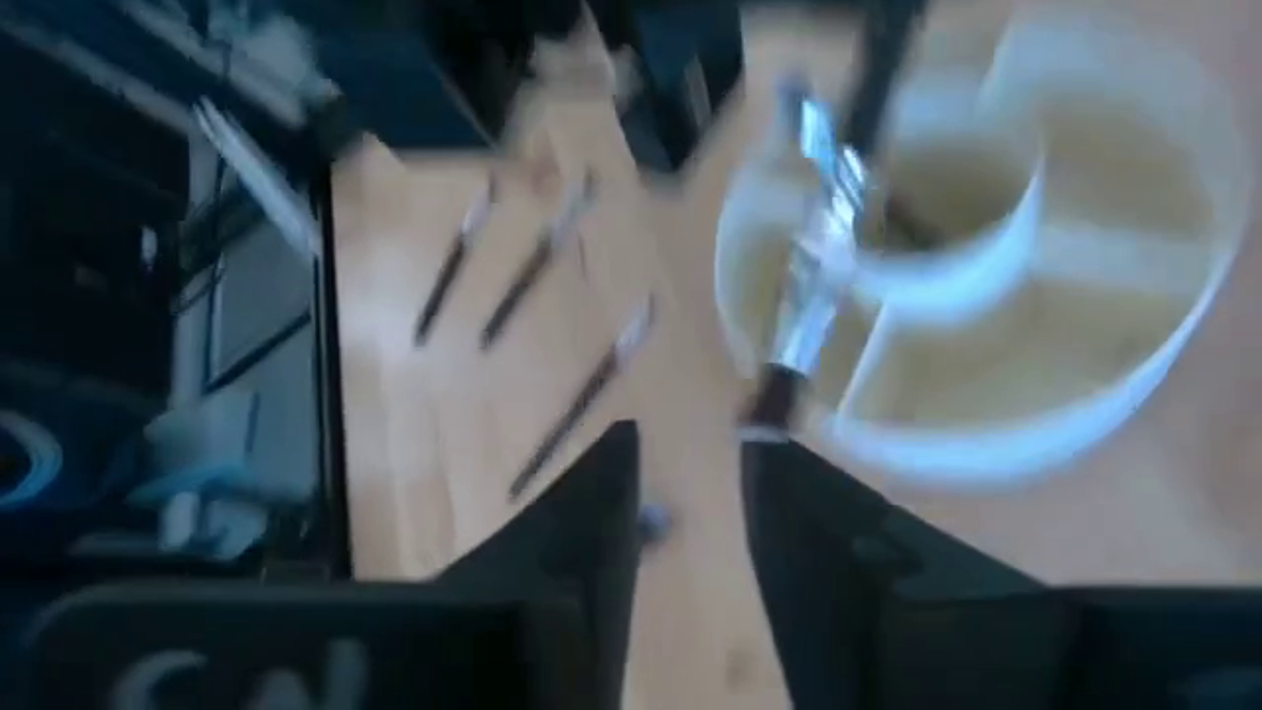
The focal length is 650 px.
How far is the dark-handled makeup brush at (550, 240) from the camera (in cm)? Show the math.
Real size ≈ 14.4 cm
Opposite edges: (481, 338), (595, 179)
Size in pixels = √((595 − 481)² + (338 − 179)²) = 196 px
Depth = focal length × real size / size in pixels = 650 × 14.4 / 196 = 47.8 cm
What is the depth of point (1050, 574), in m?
0.259
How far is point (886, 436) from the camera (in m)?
0.225
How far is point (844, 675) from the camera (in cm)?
6.7
